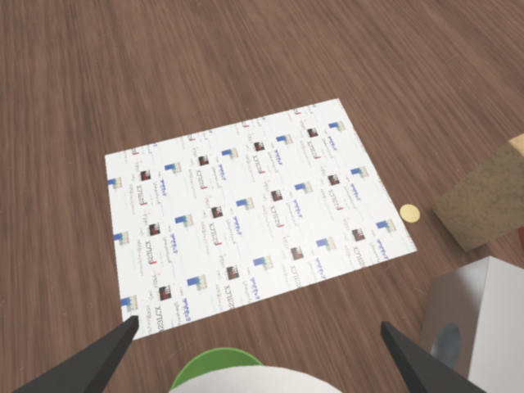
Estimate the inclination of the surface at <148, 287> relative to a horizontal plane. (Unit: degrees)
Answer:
0 degrees
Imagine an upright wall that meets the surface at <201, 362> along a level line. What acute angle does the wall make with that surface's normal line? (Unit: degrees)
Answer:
56 degrees
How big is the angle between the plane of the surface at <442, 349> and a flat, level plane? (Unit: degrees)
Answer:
10 degrees
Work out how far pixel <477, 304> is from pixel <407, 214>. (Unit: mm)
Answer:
128mm
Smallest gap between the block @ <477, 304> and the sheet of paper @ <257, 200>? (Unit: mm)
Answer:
30mm
